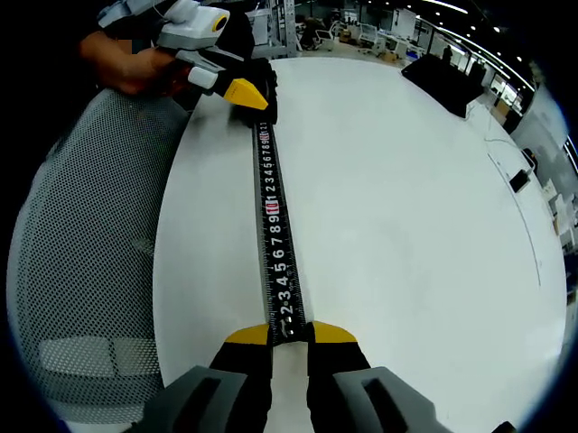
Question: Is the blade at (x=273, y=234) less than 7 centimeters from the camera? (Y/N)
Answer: N

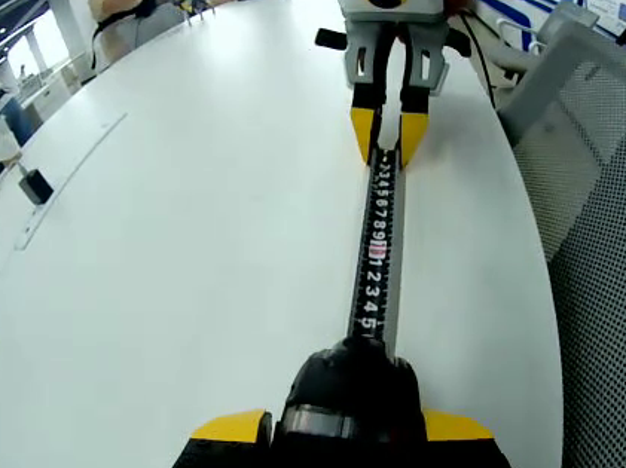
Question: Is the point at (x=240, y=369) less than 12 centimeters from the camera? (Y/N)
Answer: N

